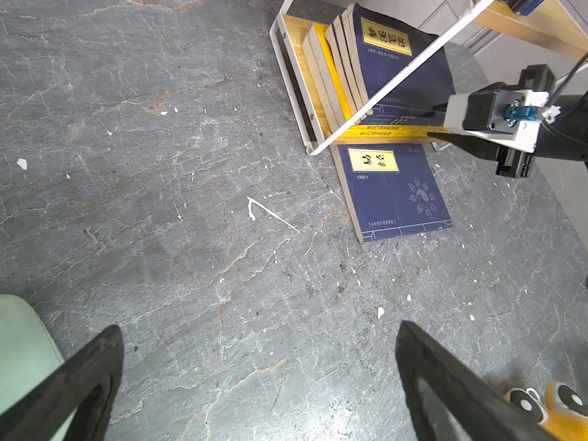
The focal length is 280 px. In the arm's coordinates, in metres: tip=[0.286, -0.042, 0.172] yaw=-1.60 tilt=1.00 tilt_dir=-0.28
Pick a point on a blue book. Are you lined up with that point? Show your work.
Blue book: at (389, 185)
Where the gripper would land, going straight down: (188, 344)
Error right in the picture ~ 0.260 m
Error up in the picture ~ 0.184 m
Picture right, in the arm's axes = (cos(yaw), sin(yaw)) = (cos(-1.60), sin(-1.60)) = (-0.029, -1.000)
Picture up, in the arm's axes = (-sin(yaw), cos(yaw)) = (1.000, -0.029)
Move = error right * picture right + error up * picture up = 0.260 * (-0.029, -1.000) + 0.184 * (1.000, -0.029) = (0.176, -0.265) m
New position = tip + move = (0.286, -0.042) + (0.176, -0.265) = (0.462, -0.307) m
Distance to move = sqrt(0.176**2 + (-0.265)**2) = 0.318 m
Lined up (within 0.02 m)? 0.318 >= 0.02, so no
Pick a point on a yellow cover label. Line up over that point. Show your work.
Yellow cover label: at (380, 36)
Where the gripper would land, going straight down: (188, 344)
Error right in the picture ~ 0.187 m
Error up in the picture ~ 0.316 m
Picture right, in the arm's axes = (cos(yaw), sin(yaw)) = (cos(-1.60), sin(-1.60)) = (-0.029, -1.000)
Picture up, in the arm's axes = (-sin(yaw), cos(yaw)) = (1.000, -0.029)
Move = error right * picture right + error up * picture up = 0.187 * (-0.029, -1.000) + 0.316 * (1.000, -0.029) = (0.311, -0.196) m
New position = tip + move = (0.286, -0.042) + (0.311, -0.196) = (0.597, -0.238) m
Distance to move = sqrt(0.311**2 + (-0.196)**2) = 0.368 m
Lined up already (within 0.02 m)? 0.368 >= 0.02, so no
